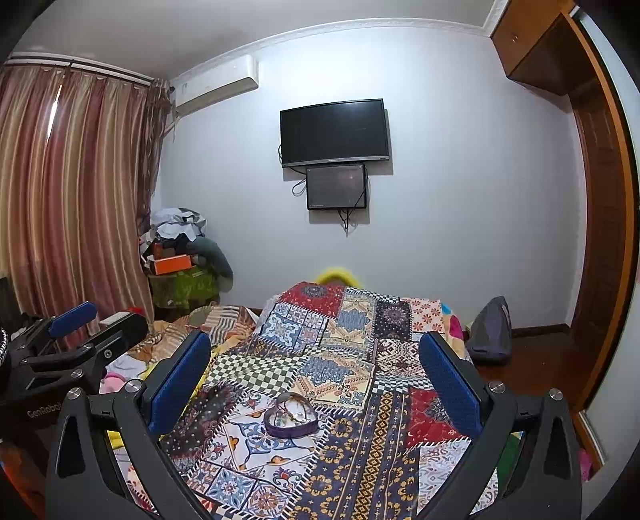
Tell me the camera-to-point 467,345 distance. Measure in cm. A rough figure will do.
136 cm

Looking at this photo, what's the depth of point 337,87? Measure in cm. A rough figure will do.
142 cm

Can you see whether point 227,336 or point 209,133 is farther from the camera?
Point 209,133

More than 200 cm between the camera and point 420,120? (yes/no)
No

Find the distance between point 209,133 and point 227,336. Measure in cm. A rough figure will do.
168 cm

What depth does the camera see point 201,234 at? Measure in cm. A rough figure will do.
185 cm

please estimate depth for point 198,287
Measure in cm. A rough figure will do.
175 cm

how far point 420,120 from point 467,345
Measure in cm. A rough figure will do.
154 cm

